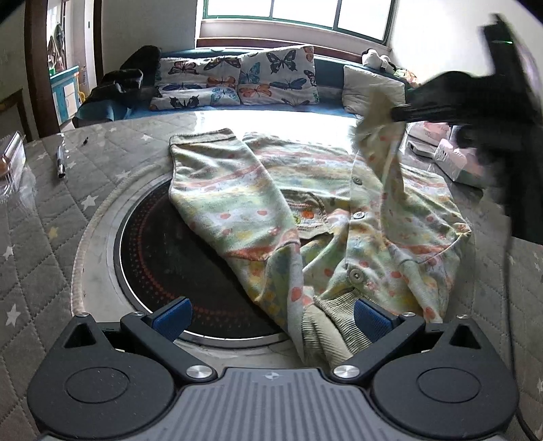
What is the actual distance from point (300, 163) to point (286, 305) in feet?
0.738

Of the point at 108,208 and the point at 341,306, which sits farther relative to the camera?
the point at 108,208

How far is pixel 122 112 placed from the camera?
109.6cm

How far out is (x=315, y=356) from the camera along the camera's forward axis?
13.7 cm

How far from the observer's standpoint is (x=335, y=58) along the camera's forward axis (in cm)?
183.7

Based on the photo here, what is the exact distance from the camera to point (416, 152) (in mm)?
437

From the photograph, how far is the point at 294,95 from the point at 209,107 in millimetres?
616

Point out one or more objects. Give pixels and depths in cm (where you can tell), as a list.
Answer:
- ribbed hem [329, 326]: 14.3 cm
- round black hob [163, 258]: 20.7 cm
- pen [61, 159]
- small patterned cardigan [305, 210]: 26.6 cm
- clear box [10, 159]

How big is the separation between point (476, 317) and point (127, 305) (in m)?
0.322

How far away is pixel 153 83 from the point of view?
134.5 centimetres

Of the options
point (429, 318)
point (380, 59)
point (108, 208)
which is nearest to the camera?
point (429, 318)

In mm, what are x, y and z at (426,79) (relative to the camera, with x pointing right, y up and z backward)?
(1471, 1540, -1738)

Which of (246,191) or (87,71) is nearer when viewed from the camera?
(246,191)

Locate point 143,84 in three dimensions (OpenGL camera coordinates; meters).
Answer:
(-0.891, 1.053, -1.318)

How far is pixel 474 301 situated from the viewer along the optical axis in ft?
0.653

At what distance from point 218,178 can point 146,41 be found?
1.929 m

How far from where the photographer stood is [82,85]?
7.745 ft

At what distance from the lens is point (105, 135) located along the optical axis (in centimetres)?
36.5
